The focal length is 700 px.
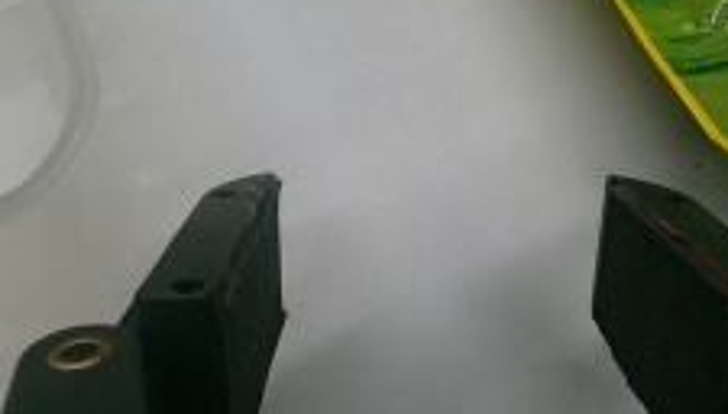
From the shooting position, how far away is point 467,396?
110mm

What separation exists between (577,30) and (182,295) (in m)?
0.117

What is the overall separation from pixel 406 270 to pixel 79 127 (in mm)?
77

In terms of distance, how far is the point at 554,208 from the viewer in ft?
0.420

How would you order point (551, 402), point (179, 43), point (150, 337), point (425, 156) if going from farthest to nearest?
1. point (179, 43)
2. point (425, 156)
3. point (551, 402)
4. point (150, 337)

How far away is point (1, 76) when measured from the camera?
0.159 m

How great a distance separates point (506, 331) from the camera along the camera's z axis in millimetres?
115

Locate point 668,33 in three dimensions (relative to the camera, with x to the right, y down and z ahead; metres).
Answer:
(0.052, -0.029, 0.117)

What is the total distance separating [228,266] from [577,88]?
0.314 ft

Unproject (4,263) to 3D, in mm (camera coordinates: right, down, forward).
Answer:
(-67, 10, 130)

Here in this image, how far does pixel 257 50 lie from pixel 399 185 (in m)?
0.050

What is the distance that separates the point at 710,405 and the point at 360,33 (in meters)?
0.111

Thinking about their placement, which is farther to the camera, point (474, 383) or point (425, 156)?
point (425, 156)

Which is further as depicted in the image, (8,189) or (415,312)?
(8,189)

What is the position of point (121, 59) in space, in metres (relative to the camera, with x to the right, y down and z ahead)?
(-0.055, -0.034, 0.159)

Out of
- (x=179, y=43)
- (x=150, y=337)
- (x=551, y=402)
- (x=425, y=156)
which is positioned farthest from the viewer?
(x=179, y=43)

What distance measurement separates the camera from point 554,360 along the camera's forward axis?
0.368 feet

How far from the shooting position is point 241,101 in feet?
0.488

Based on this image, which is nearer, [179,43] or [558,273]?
[558,273]

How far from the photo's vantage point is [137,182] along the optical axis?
13.8cm

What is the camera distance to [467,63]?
0.150m

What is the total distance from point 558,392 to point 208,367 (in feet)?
0.203

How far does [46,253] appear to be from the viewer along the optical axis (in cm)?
13.1
